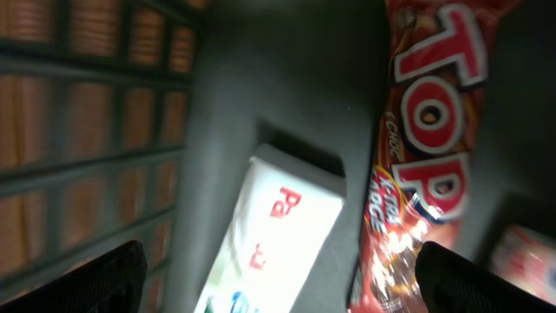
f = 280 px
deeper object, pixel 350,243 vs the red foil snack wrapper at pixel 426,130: pixel 350,243
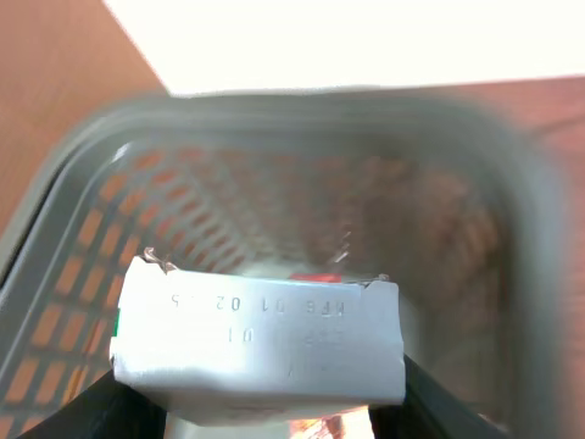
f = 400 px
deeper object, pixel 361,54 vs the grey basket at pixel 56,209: pixel 361,54
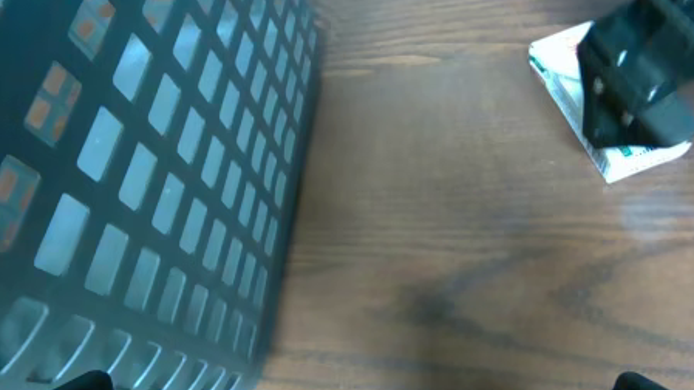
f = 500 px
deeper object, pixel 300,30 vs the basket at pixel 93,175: pixel 300,30
